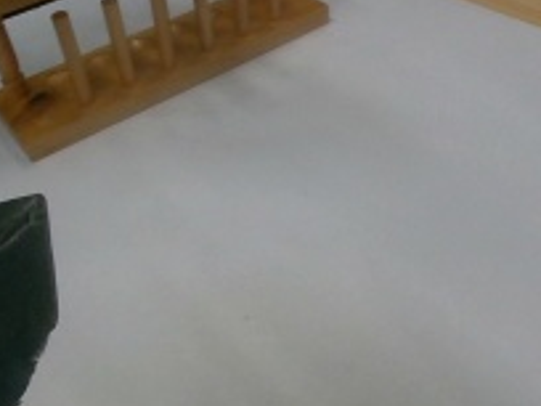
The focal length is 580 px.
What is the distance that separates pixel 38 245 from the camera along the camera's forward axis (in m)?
0.084

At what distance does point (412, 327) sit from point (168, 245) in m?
0.124

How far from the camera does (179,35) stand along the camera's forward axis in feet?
1.321

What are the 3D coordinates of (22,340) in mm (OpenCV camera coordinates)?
(-34, 19, 80)

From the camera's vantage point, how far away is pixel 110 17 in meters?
0.331

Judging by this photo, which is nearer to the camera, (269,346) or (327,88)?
(269,346)

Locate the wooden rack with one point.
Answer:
[141, 41]

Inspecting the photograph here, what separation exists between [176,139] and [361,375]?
7.18 inches

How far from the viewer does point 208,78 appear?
1.275 feet

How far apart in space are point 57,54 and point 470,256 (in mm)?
325

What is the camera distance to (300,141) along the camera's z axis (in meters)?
0.340

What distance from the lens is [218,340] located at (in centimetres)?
25.0

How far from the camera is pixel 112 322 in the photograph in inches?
10.20

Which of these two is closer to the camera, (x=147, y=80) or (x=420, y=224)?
(x=420, y=224)

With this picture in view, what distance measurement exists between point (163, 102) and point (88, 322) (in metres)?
0.166

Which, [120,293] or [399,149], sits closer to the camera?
[120,293]

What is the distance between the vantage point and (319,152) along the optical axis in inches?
13.07

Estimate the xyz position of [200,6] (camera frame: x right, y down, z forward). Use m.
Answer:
(-0.045, -0.127, 0.368)
